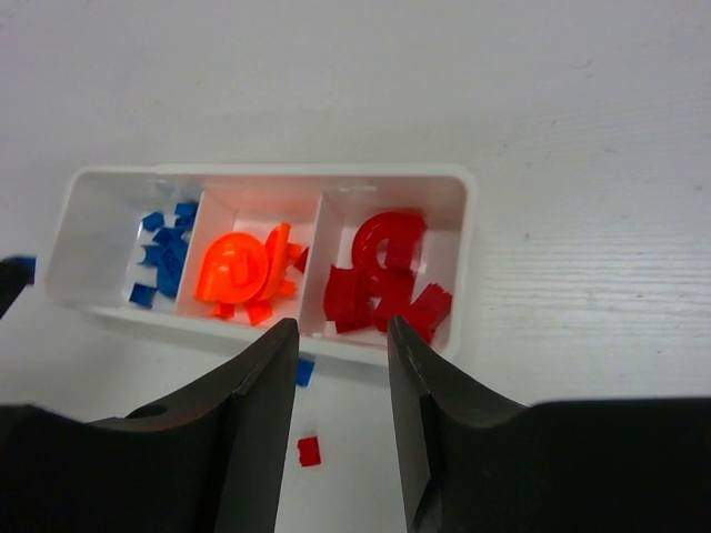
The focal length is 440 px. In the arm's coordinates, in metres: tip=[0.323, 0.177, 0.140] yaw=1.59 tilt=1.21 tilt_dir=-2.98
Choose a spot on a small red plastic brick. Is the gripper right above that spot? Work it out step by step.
Small red plastic brick: pixel (309, 454)
Spot straight below the gripper: (422, 360)
Offset right in the picture ≈ -0.070 m
Offset up in the picture ≈ -0.053 m
Picture right, in the arm's axes = (cos(yaw), sin(yaw)) = (cos(1.59), sin(1.59)) = (-0.019, 1.000)
Picture up, in the arm's axes = (-sin(yaw), cos(yaw)) = (-1.000, -0.019)
Move = offset right × picture right + offset up × picture up = -0.070 × (-0.019, 1.000) + (-0.053) × (-1.000, -0.019) = (0.054, -0.069) m
New position = tip + move = (0.323, 0.177) + (0.054, -0.069) = (0.377, 0.108) m
Distance to move = √(0.054² + (-0.069)²) = 0.088 m
Lined up (within 0.02 m)? 0.088 ≥ 0.02, so no
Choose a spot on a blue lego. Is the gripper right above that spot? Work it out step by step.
Blue lego: pixel (141, 294)
Spot straight below the gripper: (422, 360)
Offset right in the picture ≈ -0.208 m
Offset up in the picture ≈ 0.055 m
Picture right, in the arm's axes = (cos(yaw), sin(yaw)) = (cos(1.59), sin(1.59)) = (-0.019, 1.000)
Picture up, in the arm's axes = (-sin(yaw), cos(yaw)) = (-1.000, -0.019)
Move = offset right × picture right + offset up × picture up = -0.208 × (-0.019, 1.000) + 0.055 × (-1.000, -0.019) = (-0.051, -0.209) m
New position = tip + move = (0.323, 0.177) + (-0.051, -0.209) = (0.272, -0.032) m
Distance to move = √((-0.051)² + (-0.209)²) = 0.215 m
Lined up (within 0.02 m)? 0.215 ≥ 0.02, so no
